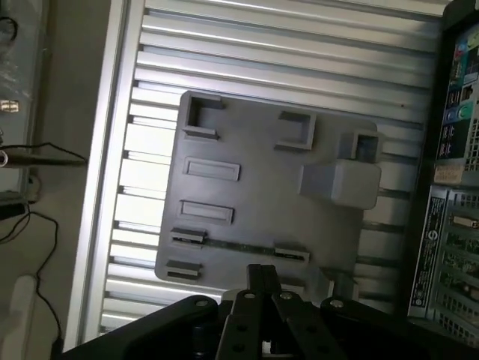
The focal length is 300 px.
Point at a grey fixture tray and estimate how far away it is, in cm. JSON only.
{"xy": [245, 204], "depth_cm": 32.0}
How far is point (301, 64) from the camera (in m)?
0.326
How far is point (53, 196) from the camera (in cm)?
120.5
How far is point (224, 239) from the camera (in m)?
0.321
